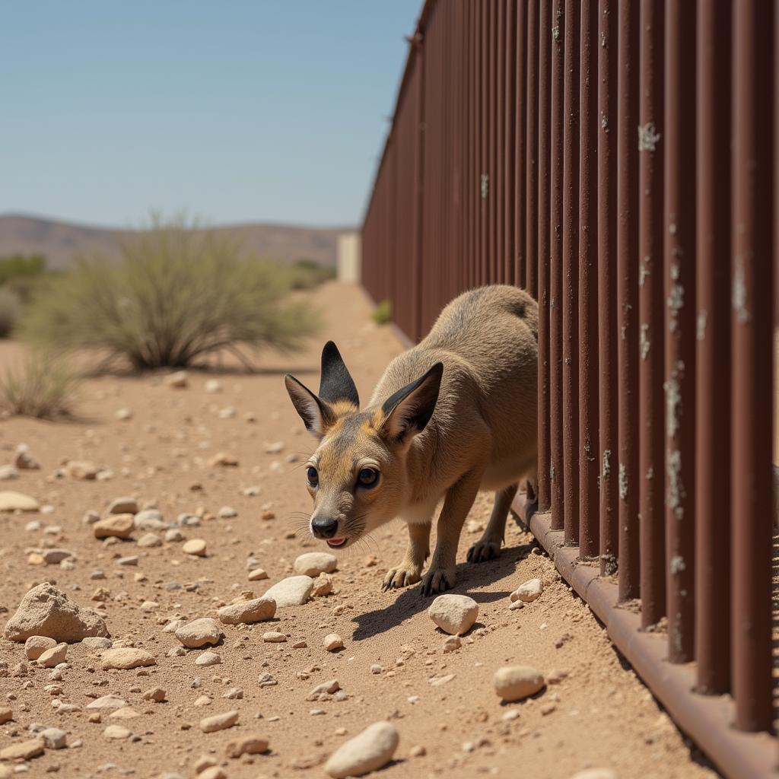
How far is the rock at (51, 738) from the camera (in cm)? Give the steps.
Edge pixels: (38, 737), (67, 737)
True span ≈ 9.9 cm
Apparent span = 67 - 38 = 29 px
Focal length ≈ 1040 px
Distance from the camera = focal length * true span / apparent span = 1040 * 9.9 / 29 = 355.0 cm
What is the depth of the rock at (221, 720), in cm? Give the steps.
Edge pixels: (199, 727), (239, 716)
True span ≈ 14.3 cm
Apparent span = sqrt((239 - 199)^2 + (727 - 716)^2) = 41 px
Distance from the camera = focal length * true span / apparent span = 1040 * 14.3 / 41 = 362.7 cm
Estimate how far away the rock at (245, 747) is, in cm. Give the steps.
Edge pixels: (226, 750), (270, 744)
True span ≈ 14.1 cm
Apparent span = sqrt((270 - 226)^2 + (750 - 744)^2) = 44 px
Distance from the camera = focal length * true span / apparent span = 1040 * 14.1 / 44 = 333.3 cm
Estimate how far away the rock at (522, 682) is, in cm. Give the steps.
Edge pixels: (493, 685), (546, 685)
True span ≈ 16.5 cm
Apparent span = 546 - 493 = 53 px
Distance from the camera = focal length * true span / apparent span = 1040 * 16.5 / 53 = 323.8 cm
